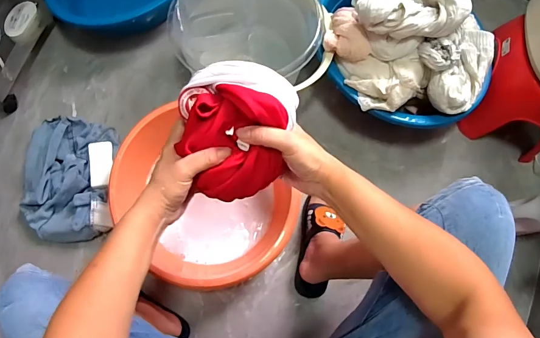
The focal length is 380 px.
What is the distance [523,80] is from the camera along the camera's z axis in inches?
27.66

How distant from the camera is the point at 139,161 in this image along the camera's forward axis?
2.336ft

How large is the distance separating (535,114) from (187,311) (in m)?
0.924

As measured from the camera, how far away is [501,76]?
755 millimetres

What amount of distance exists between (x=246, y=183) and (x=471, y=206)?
0.264m

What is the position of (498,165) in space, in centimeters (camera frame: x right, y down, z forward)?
(63.7, 0.5, 91.5)

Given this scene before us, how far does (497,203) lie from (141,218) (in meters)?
0.407

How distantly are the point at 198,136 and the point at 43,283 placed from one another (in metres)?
0.258

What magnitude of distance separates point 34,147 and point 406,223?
33.18 inches

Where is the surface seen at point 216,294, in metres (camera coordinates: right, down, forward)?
(-0.124, 0.283, 0.811)

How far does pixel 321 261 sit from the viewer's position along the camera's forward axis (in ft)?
2.357

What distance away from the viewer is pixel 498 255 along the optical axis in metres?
0.370

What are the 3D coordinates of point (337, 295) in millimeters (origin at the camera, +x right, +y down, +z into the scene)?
(149, 294, 820)

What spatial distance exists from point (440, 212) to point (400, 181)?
1.435 ft

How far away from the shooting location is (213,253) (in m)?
0.791

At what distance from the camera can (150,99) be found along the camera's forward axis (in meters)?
0.889

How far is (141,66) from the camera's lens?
90.5 cm

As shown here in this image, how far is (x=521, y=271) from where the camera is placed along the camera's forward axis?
867 mm
